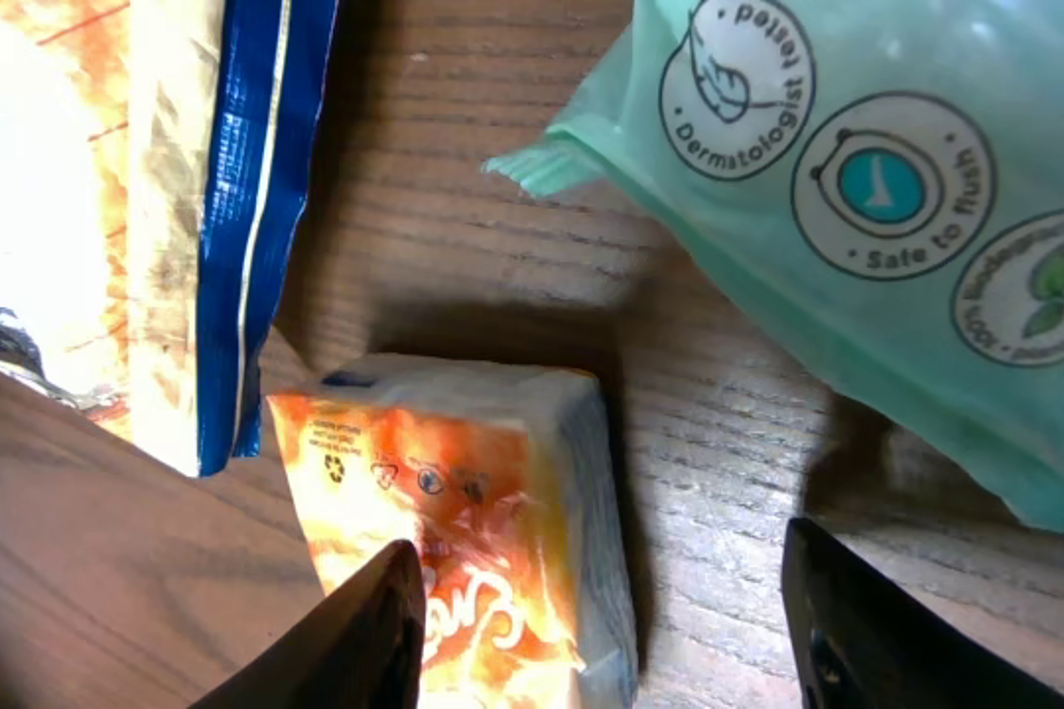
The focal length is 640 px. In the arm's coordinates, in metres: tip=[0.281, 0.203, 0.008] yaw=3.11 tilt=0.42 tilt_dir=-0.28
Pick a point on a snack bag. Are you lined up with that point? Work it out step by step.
Snack bag: at (444, 453)
Going straight down, the gripper lands at: (584, 586)
Gap right in the image ≈ -0.018 m
Gap up in the image ≈ 0.021 m
Image right, in the arm's axes = (cos(yaw), sin(yaw)) = (cos(3.11), sin(3.11)) = (-1.000, 0.032)
Image up, in the arm's axes = (-sin(yaw), cos(yaw)) = (-0.032, -1.000)
Move = gap right · image right + gap up · image up = -0.018 · (-1.000, 0.032) + 0.021 · (-0.032, -1.000) = (0.017, -0.022) m
Goal = tip + move = (0.281, 0.203) + (0.017, -0.022) = (0.298, 0.181) m
Length of the move = √(0.017² + (-0.022)²) = 0.028 m
Lined up (within 0.02 m)? 0.028 ≥ 0.02, so no
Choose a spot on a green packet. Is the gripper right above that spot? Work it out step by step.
Green packet: at (927, 166)
Going straight down, the gripper lands at: (584, 586)
Gap right in the image ≈ 0.035 m
Gap up in the image ≈ 0.061 m
Image right, in the arm's axes = (cos(yaw), sin(yaw)) = (cos(3.11), sin(3.11)) = (-1.000, 0.032)
Image up, in the arm's axes = (-sin(yaw), cos(yaw)) = (-0.032, -1.000)
Move = gap right · image right + gap up · image up = 0.035 · (-1.000, 0.032) + 0.061 · (-0.032, -1.000) = (-0.037, -0.060) m
Goal = tip + move = (0.281, 0.203) + (-0.037, -0.060) = (0.244, 0.143) m
Length of the move = √((-0.037)² + (-0.060)²) = 0.070 m
Lined up (within 0.02 m)? 0.070 ≥ 0.02, so no
